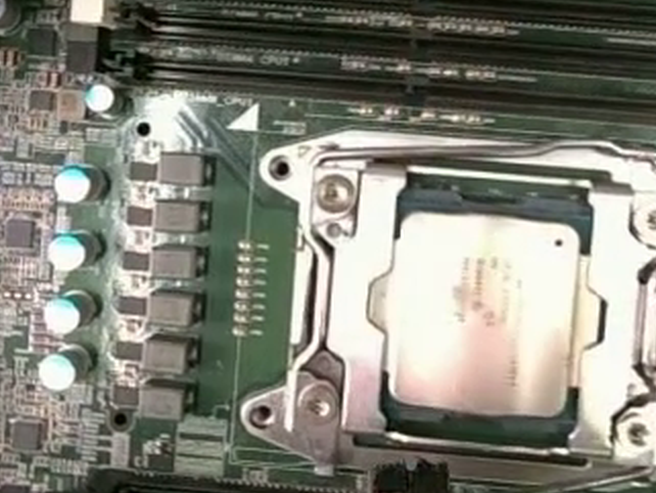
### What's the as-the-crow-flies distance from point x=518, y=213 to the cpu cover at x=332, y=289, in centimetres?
roughly 4.3 centimeters

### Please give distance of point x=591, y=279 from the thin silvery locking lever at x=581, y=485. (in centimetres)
roughly 4.7 centimeters

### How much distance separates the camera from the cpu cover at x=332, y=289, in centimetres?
roughly 17.8 centimeters

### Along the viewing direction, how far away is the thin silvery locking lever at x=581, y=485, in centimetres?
roughly 18.3 centimeters

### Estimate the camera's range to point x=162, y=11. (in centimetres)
roughly 17.8 centimeters

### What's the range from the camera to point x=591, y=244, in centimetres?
roughly 17.3 centimeters

